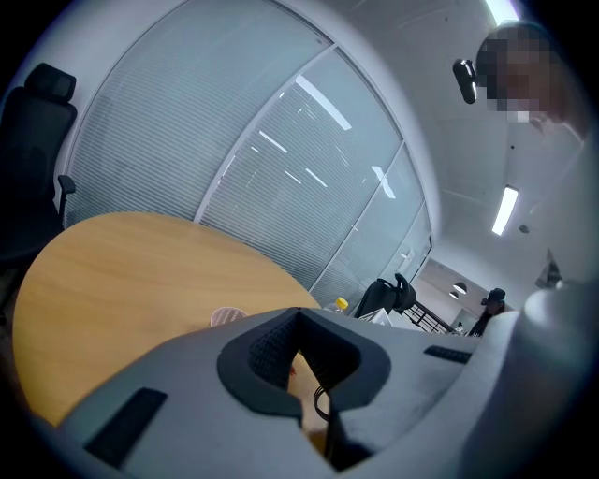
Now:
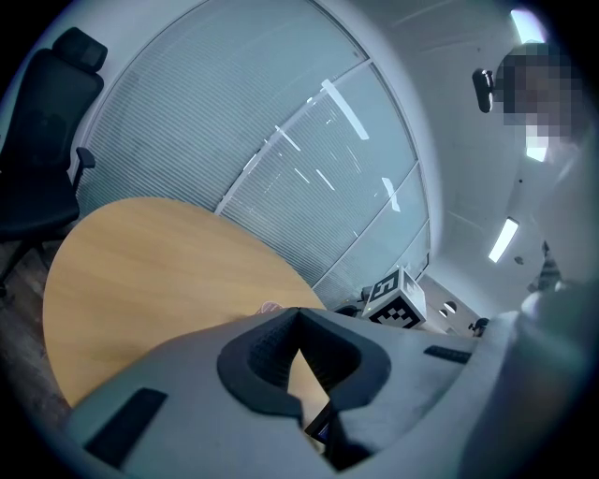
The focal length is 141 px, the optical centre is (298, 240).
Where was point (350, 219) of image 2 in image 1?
[341, 210]
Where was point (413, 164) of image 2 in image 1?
[399, 144]
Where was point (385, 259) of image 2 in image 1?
[386, 248]
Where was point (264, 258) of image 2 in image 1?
[250, 262]
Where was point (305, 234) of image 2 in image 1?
[295, 232]
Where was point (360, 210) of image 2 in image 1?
[351, 199]
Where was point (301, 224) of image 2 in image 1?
[289, 221]
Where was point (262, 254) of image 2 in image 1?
[248, 258]
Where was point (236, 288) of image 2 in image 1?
[209, 295]
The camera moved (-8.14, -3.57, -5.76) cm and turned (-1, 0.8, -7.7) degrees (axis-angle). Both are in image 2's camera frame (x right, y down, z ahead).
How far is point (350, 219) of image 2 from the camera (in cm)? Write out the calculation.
Match in image 1: (341, 210)
Lens distortion: small
With the camera's turn undone = (341, 210) rotated by (1, -0.8, 7.7) degrees = (343, 213)
Shift in x = 343 − 350 = -7 px, too small to triangulate
Estimated depth ≈ 117.6 cm
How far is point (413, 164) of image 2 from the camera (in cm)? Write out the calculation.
Match in image 1: (399, 144)
Lens distortion: too large to triangulate
Estimated depth ≈ 115.2 cm
